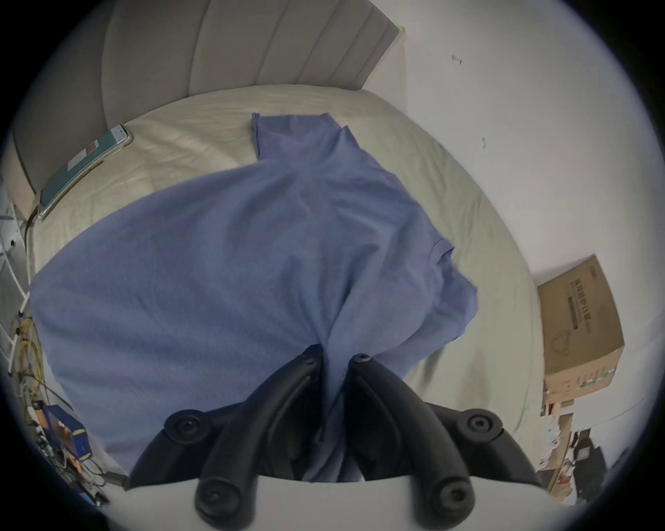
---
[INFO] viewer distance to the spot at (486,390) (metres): 0.212
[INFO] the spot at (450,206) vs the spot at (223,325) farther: spot at (450,206)
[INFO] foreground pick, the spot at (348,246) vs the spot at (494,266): spot at (348,246)
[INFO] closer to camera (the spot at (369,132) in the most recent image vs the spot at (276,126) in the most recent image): spot at (276,126) in the most recent image
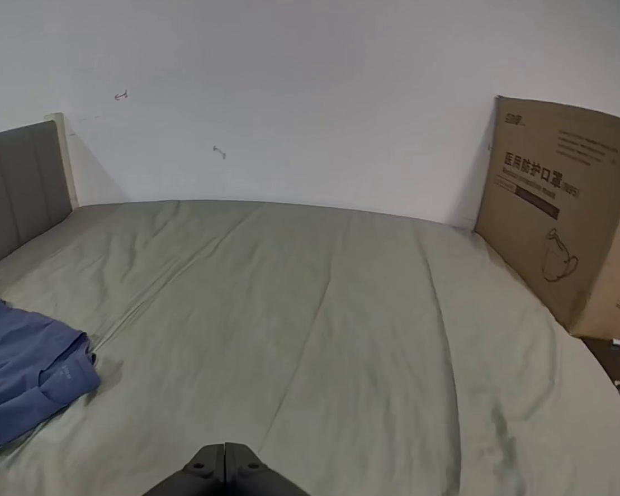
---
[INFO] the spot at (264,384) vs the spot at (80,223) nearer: spot at (264,384)
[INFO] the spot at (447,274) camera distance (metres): 0.718
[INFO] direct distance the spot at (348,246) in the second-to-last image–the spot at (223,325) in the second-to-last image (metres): 0.128
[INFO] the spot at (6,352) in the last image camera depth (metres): 0.303
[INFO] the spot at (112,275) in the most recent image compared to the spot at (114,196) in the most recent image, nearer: spot at (112,275) in the most recent image
